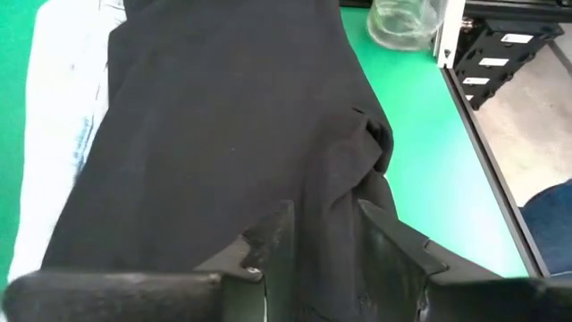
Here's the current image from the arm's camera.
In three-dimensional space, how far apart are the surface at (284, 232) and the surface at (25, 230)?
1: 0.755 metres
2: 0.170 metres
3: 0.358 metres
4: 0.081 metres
2: 0.170 metres
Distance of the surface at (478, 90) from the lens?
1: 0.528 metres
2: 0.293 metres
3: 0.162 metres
1: 0.528 metres
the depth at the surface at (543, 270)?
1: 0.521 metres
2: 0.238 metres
2: 0.238 metres
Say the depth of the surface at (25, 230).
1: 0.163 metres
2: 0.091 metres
1: 0.163 metres
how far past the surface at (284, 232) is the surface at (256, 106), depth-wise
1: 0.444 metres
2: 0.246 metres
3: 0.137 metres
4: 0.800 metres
3: 0.137 metres
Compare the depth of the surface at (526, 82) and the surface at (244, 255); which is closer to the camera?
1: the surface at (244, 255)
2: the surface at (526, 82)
1: the surface at (244, 255)
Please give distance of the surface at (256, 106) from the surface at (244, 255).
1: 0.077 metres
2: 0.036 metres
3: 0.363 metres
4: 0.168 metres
4: 0.168 metres
